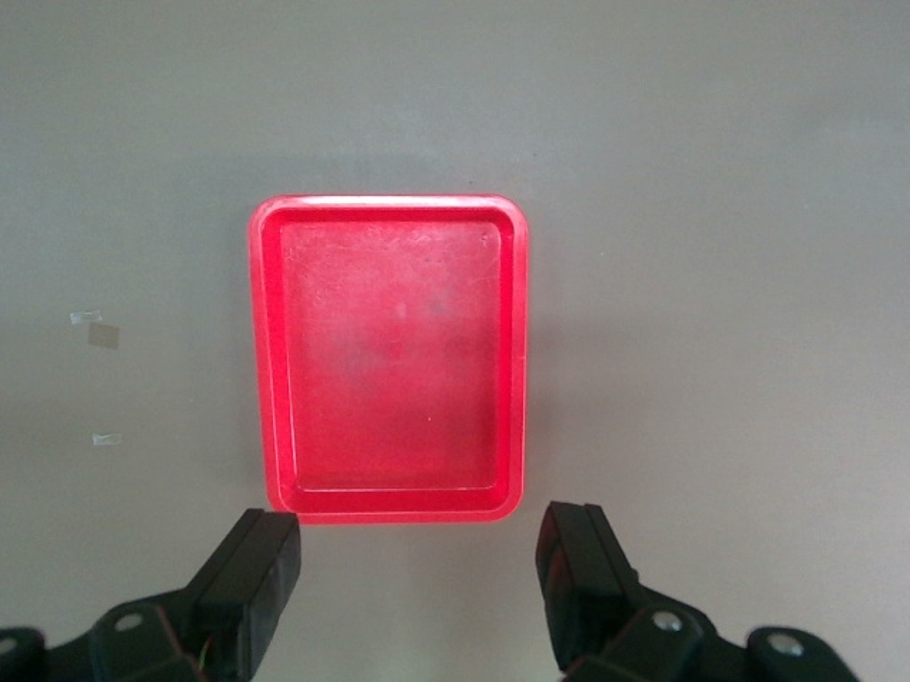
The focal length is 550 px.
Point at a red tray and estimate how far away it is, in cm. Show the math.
Position in the image: (390, 299)
Endpoints: (388, 196), (388, 520)
Size in the image = 520 - 196 = 324 px
Physical size ≈ 33.0 cm
Distance from the camera = focal length × physical size / size in the image = 550 × 33.0 / 324 = 56.0 cm
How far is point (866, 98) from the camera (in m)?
0.531
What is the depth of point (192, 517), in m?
0.599
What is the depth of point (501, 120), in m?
0.527
